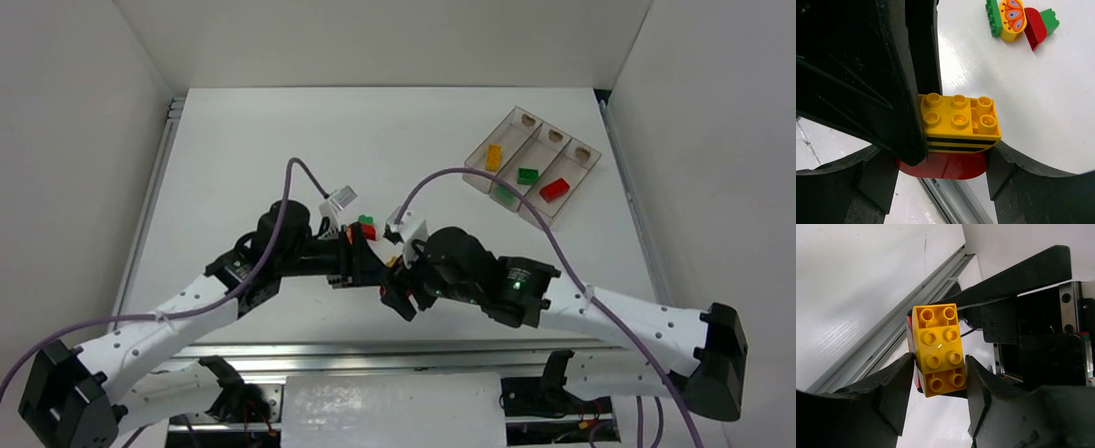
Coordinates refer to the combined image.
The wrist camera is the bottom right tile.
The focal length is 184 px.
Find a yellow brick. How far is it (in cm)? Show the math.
Pixel: (938, 350)
Endpoints: (930, 305), (941, 393)
Span in the image = √((941 - 930)² + (393 - 305)²) = 89 px
Actual span ≈ 6.3 cm
Distance from the camera = focal length × actual span / span in the image = 184 × 6.3 / 89 = 13.0 cm
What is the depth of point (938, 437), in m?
0.536
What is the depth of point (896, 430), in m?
0.102
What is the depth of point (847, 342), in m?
0.289
